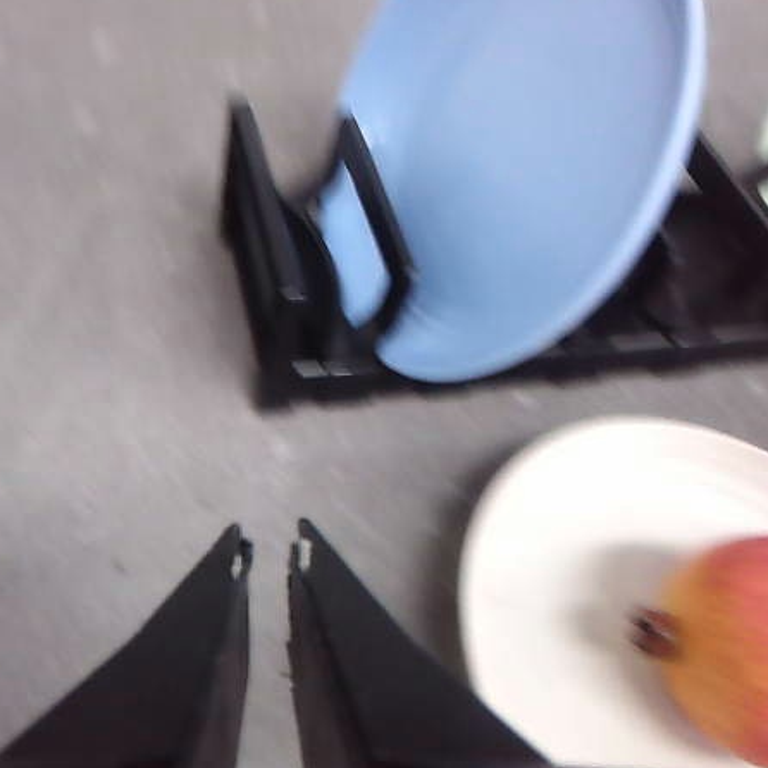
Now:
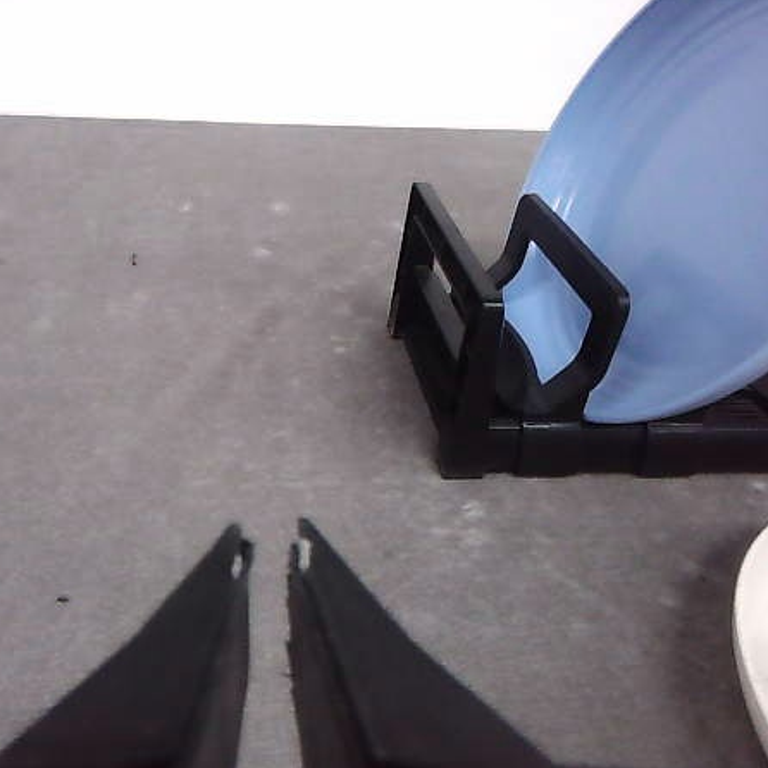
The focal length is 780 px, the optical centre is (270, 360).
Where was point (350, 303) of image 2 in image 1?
[180, 199]
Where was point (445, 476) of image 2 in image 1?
[260, 414]
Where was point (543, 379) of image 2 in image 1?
[347, 312]
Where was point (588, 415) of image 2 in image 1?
[382, 358]
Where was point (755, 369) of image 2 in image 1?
[509, 368]
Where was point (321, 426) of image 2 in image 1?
[150, 366]
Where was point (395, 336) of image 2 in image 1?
[223, 247]
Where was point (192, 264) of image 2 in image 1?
[11, 147]
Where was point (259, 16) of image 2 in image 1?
out of view
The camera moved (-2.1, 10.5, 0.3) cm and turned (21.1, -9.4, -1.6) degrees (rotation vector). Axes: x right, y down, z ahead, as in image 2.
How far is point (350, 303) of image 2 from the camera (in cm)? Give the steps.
Same point in image 1: (180, 199)
Lens distortion: small
With the camera's turn undone = (180, 199) rotated by (-21.1, 9.4, 1.6) degrees = (310, 490)
Disparity in y = 490 - 303 = 187 px
Pixels from centre = 490 - 360 = 130 px
Depth = (focal length × move down - pixels from centre × move ahead) / disparity = (780 × 10.5 - 130 × 0.3) / 187 = (8190 - 39) / 187 = 8151 / 187 = 43.6 cm
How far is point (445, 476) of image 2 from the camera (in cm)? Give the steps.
Same point in image 1: (260, 414)
Lens distortion: small
With the camera's turn undone = (260, 414) rotated by (-21.1, 9.4, 1.6) degrees = (390, 730)
Disparity in y = 730 - 476 = 254 px
Pixels from centre = 730 - 360 = 370 px
Depth = (focal length × move down - pixels from centre × move ahead) / disparity = (780 × 10.5 - 370 × 0.3) / 254 = (8190 - 111) / 254 = 8079 / 254 = 31.8 cm
